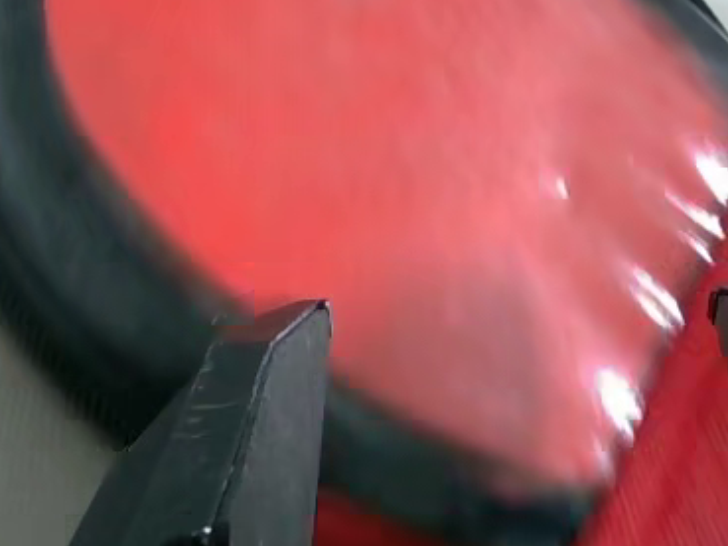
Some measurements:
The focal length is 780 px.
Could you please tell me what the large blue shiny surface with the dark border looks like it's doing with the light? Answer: The large shiny surface is actually red rather than blue, and it shows bright white reflections along its right side.
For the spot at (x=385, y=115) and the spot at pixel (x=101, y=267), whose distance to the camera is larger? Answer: spot at (x=385, y=115)
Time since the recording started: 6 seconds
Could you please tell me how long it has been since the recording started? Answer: 6 seconds
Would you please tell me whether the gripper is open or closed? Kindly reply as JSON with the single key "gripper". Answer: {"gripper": "open"}
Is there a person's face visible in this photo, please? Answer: No, there is no face visible in this photo.
